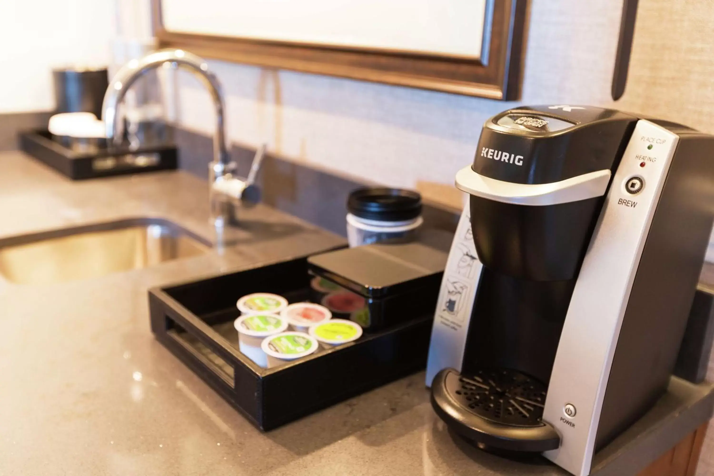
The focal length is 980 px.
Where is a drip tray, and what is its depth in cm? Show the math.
Location: (494, 408)
Endpoints: (431, 385), (560, 438)
Size in pixels = sqrt((560 - 431)^2 + (438 - 385)^2) = 139 px
Physical size: about 11.0 cm
Distance from the camera = focal length * physical size / size in pixels = 980 * 11.0 / 139 = 77.6 cm
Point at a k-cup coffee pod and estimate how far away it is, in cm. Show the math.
Location: (257, 334)
Endpoints: (244, 354), (270, 313)
Size in pixels = sqrt((270 - 244)^2 + (354 - 313)^2) = 49 px
Physical size: about 4.4 cm
Distance from the camera = focal length * physical size / size in pixels = 980 * 4.4 / 49 = 88.0 cm
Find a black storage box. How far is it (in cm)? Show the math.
Location: (293, 381)
Endpoints: (151, 323), (421, 368)
Size in pixels = sqrt((421 - 151)^2 + (368 - 323)^2) = 274 px
Physical size: about 24.0 cm
Distance from the camera = focal length * physical size / size in pixels = 980 * 24.0 / 274 = 85.8 cm
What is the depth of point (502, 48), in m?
0.925
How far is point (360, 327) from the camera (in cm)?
87.4
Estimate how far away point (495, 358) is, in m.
0.826
